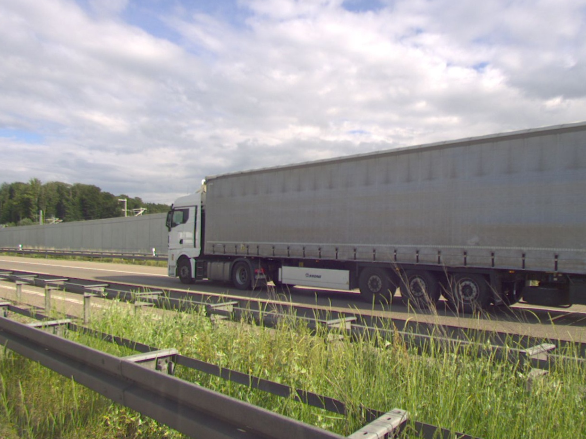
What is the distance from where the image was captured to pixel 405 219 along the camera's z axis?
11.7 metres

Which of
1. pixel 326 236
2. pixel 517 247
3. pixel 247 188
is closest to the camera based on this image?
pixel 517 247

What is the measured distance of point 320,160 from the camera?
1377cm

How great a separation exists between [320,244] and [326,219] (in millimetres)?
783

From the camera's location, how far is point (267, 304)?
12243mm

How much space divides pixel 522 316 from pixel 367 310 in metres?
3.42

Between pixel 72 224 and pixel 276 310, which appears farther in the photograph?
pixel 72 224

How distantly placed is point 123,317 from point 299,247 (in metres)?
5.72

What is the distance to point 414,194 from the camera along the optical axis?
37.7ft

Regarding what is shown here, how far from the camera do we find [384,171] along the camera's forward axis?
12215 millimetres

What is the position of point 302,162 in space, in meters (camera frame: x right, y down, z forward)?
(0.30, -1.69, 14.37)

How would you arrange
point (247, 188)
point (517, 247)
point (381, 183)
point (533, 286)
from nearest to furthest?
point (517, 247), point (533, 286), point (381, 183), point (247, 188)

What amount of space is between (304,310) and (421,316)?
2.74 m

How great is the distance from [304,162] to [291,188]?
94cm

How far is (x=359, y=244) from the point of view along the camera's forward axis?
12642 mm

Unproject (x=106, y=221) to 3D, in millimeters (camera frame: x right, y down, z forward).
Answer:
(-20929, 270, 54987)

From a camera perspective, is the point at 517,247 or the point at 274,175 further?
the point at 274,175

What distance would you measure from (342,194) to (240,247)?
5.40 m

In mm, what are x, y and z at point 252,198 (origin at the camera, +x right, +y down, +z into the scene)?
(-1323, -664, 15875)

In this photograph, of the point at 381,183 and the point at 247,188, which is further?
the point at 247,188

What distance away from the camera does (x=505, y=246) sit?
985 centimetres

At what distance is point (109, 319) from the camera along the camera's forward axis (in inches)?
382

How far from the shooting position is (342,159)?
1319 centimetres
